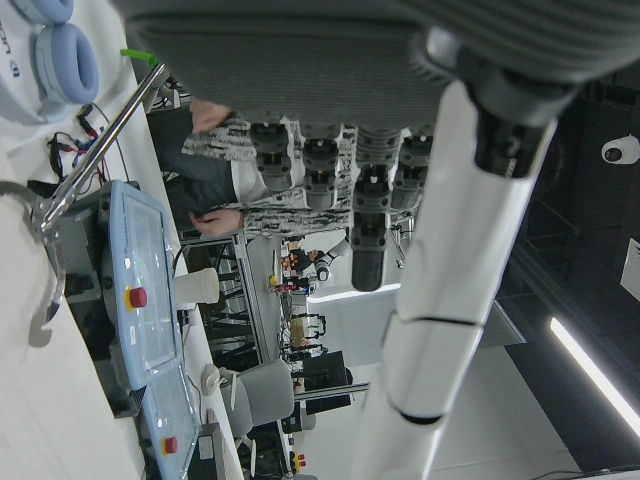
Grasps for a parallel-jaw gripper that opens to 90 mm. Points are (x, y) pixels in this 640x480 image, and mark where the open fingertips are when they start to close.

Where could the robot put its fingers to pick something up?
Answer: [[33, 290], [58, 322]]

